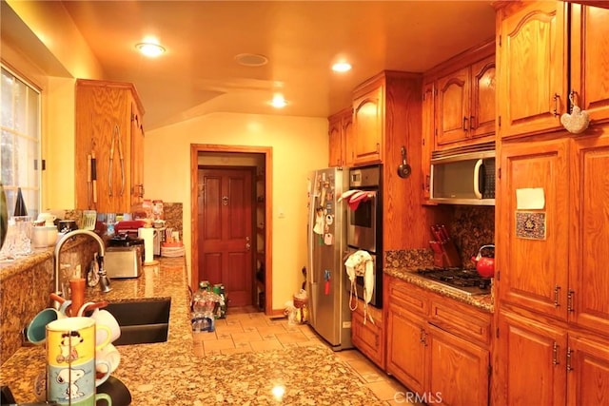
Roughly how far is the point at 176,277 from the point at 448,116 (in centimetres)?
217

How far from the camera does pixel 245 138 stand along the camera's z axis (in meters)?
4.60

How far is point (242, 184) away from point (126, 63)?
2700 millimetres

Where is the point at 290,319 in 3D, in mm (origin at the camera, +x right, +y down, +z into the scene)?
(-155, 1314, 4469)

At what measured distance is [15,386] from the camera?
1049mm

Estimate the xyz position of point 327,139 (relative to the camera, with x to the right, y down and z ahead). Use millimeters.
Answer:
(284, -777, 4852)

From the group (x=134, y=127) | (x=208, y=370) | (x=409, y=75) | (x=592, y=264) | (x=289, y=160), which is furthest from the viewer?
(x=289, y=160)

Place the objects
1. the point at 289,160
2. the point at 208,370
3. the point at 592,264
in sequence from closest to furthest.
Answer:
1. the point at 208,370
2. the point at 592,264
3. the point at 289,160

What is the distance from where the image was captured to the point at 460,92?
8.77ft

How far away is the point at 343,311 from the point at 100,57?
9.16 feet

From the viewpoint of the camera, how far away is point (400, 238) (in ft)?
10.1

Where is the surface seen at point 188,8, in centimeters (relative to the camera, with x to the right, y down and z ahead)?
(-57, -96, 197)

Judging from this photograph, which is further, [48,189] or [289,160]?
[289,160]

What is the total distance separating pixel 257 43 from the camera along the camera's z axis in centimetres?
243

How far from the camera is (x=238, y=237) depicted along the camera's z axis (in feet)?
17.4

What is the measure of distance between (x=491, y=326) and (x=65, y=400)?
194 cm

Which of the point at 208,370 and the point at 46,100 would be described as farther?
the point at 46,100

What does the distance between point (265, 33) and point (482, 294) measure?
193 cm

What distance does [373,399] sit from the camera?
979 millimetres

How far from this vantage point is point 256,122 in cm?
462

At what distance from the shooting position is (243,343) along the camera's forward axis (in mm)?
3916

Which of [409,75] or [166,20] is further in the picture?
[409,75]

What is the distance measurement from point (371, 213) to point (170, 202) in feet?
7.74
